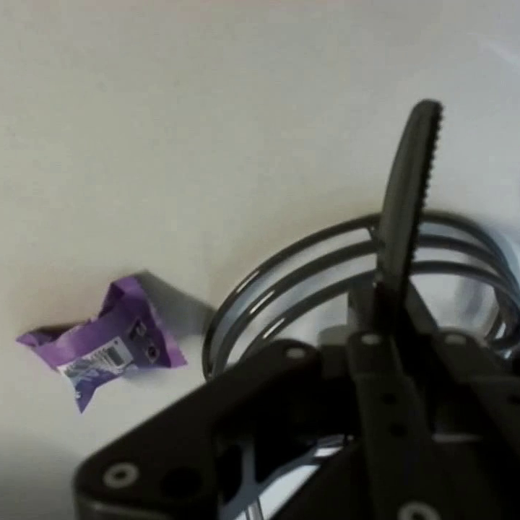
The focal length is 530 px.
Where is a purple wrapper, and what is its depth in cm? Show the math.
Location: (122, 341)
Opposite edges: (61, 374), (159, 317)
Size in pixels = √((159 - 61)² + (374 - 317)²) = 113 px
Real size ≈ 4.5 cm
Depth = focal length · real size / size in pixels = 530 · 4.5 / 113 = 21.1 cm
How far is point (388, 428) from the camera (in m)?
0.089
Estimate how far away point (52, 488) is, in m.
0.320
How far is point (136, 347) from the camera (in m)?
0.225
